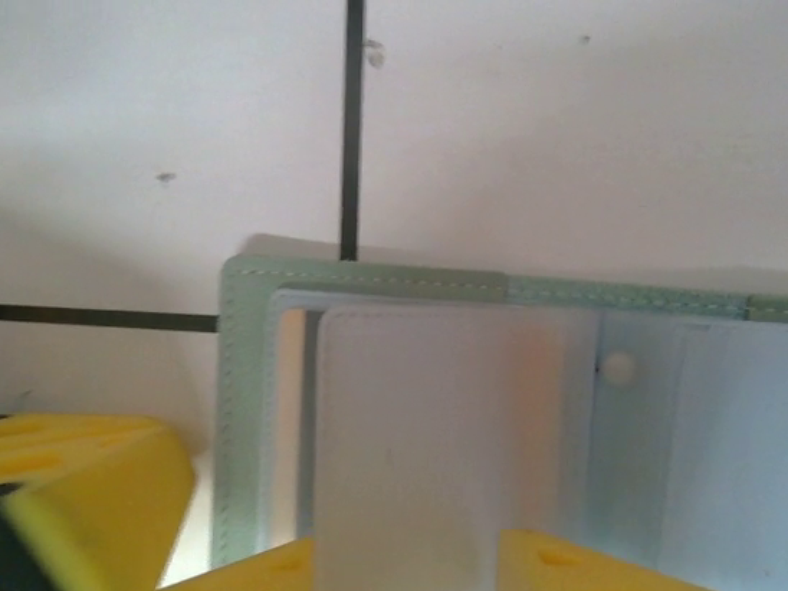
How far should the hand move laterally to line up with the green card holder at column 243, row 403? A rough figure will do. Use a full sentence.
Measured sideways from the fingers, the position of the green card holder at column 243, row 403 is 4 cm to the left.
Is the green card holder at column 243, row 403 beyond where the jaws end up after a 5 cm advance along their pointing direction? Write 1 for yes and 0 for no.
0
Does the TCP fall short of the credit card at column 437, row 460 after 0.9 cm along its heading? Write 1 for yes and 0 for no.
1
